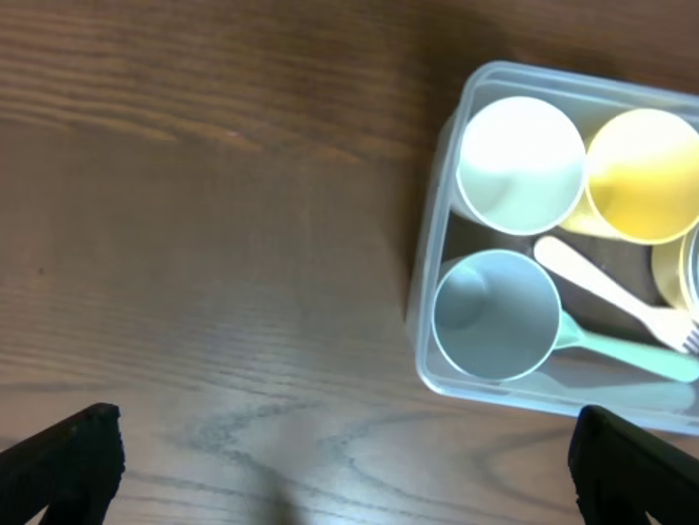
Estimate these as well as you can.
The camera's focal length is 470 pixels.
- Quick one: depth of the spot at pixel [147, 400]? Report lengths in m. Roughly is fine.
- 0.35 m.
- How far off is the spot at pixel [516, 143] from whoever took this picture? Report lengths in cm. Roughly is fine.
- 27 cm.
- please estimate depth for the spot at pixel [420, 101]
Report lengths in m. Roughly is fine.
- 0.35 m.
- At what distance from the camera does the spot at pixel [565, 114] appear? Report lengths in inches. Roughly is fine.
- 11 in.
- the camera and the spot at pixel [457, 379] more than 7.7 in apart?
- Yes.
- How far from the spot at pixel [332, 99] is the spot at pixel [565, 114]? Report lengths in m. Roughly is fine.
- 0.16 m.
